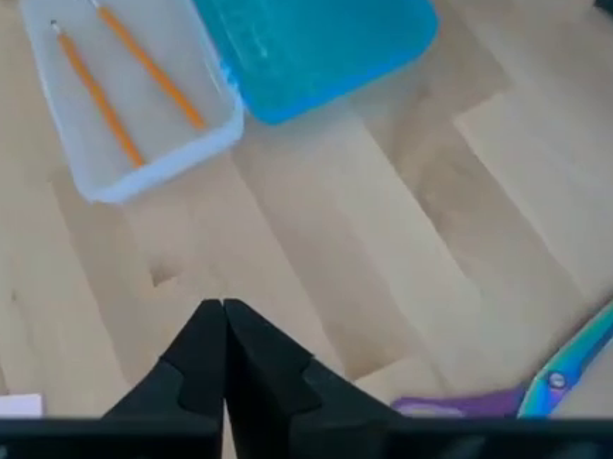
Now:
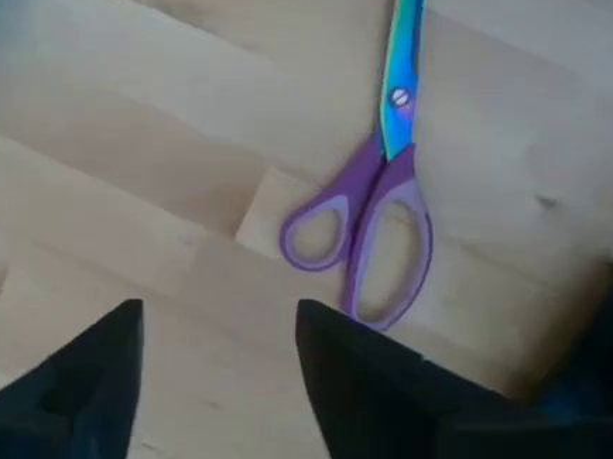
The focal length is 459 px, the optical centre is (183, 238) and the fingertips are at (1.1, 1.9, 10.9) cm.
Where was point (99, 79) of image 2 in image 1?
[343, 209]
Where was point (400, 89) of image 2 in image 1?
[560, 375]
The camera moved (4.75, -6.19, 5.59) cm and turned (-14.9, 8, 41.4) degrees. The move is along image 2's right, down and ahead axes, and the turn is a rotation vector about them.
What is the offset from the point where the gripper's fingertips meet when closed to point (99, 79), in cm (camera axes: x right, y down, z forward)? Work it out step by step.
Same point in image 1: (343, 209)
Lens distortion: small
Without the rotation = (343, 209) rotated by (14.9, -8, -41.4) degrees = (185, 14)
Shift in x = 185 - 99 = 86 px
Pixels from centre = 185 - 183 = 2 px
Depth = (focal length * move right - pixels from centre * move ahead) / shift = (459 * 4.75 - 2 * 5.59) / 86 = (2180.25 - 11.18) / 86 = 2169.07 / 86 = 25.2 cm
Right of the camera = (x - centre x) * depth / focal length = (99 - 183) * 25.2 / 459 = -4.6 cm
Down from the camera = (y - centre y) * depth / focal length = (79 - 238) * 25.2 / 459 = -8.7 cm
From the fingertips = (right, down, depth) - fingertips = (-4.6, -8.7, 25.2) - (1.1, 1.9, 10.9) = (-5.7, -10.6, 14.3) cm
If I closed now, would that point be between the fingertips? no
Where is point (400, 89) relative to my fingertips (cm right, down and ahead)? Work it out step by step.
Same point in image 1: (560, 375)
Lens distortion: small
Without the rotation = (560, 375) rotated by (14.9, -8, -41.4) degrees = (433, 15)
Shift in y = 15 - 89 = -74 px
Pixels from centre = 15 - 238 = -223 px
Depth = (focal length * move down - pixels from centre * move ahead) / shift = (459 * (-6.19) - (-223) * 5.59) / (-74) = (-2841.21 - (-1246.57)) / (-74) = -1594.64 / (-74) = 21.5 cm
Right of the camera = (x - centre x) * depth / focal length = (400 - 183) * 21.5 / 459 = 10.2 cm
Down from the camera = (y - centre y) * depth / focal length = (89 - 238) * 21.5 / 459 = -7.0 cm
From the fingertips = (right, down, depth) - fingertips = (10.2, -7.0, 21.5) - (1.1, 1.9, 10.9) = (9.1, -8.9, 10.6) cm
If I closed now, would that point be between the fingertips? no
